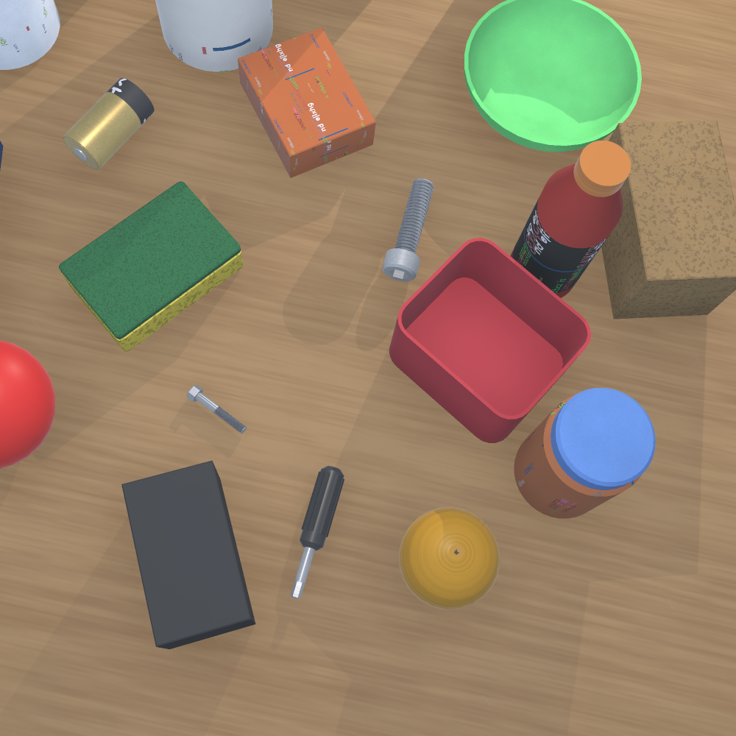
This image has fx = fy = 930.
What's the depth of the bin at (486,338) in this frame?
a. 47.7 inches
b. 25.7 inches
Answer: b.
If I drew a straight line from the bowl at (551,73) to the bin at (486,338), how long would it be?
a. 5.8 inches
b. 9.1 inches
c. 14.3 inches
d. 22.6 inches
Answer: b.
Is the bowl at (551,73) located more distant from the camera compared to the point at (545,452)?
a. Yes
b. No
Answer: a.
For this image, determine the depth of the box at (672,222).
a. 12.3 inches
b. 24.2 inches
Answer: b.
